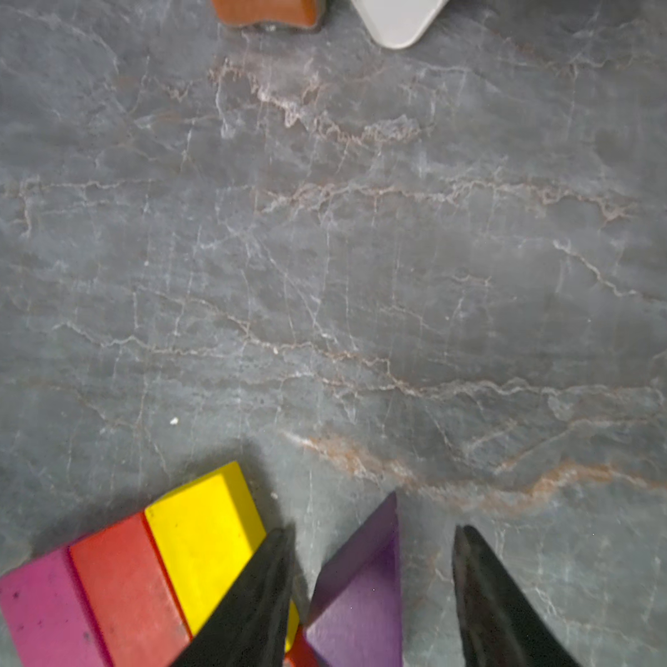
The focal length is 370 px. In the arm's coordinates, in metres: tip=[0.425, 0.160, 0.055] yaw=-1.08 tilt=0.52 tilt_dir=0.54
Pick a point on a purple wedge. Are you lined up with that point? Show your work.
Purple wedge: at (362, 596)
Where the gripper would land: (377, 483)
Offset right in the picture ≈ -0.004 m
Offset up in the picture ≈ -0.022 m
Picture right, in the arm's axes = (cos(yaw), sin(yaw)) = (cos(-1.08), sin(-1.08)) = (0.471, -0.882)
Picture up, in the arm's axes = (-sin(yaw), cos(yaw)) = (0.882, 0.471)
Move = offset right × picture right + offset up × picture up = -0.004 × (0.471, -0.882) + (-0.022) × (0.882, 0.471) = (-0.021, -0.007) m
New position = tip + move = (0.425, 0.160) + (-0.021, -0.007) = (0.404, 0.153) m
Length of the move = √((-0.021)² + (-0.007)²) = 0.022 m
Lined up (within 0.02 m)? 0.022 ≥ 0.02, so no
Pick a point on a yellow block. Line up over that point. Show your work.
Yellow block: at (202, 544)
Where the gripper would land: (377, 483)
Offset right in the picture ≈ -0.059 m
Offset up in the picture ≈ -0.016 m
Picture right, in the arm's axes = (cos(yaw), sin(yaw)) = (cos(-1.08), sin(-1.08)) = (0.471, -0.882)
Picture up, in the arm's axes = (-sin(yaw), cos(yaw)) = (0.882, 0.471)
Move = offset right × picture right + offset up × picture up = -0.059 × (0.471, -0.882) + (-0.016) × (0.882, 0.471) = (-0.042, 0.045) m
New position = tip + move = (0.425, 0.160) + (-0.042, 0.045) = (0.383, 0.205) m
Length of the move = √((-0.042)² + 0.045²) = 0.062 m
Lined up to begin with (within 0.02 m)? 0.062 ≥ 0.02, so no
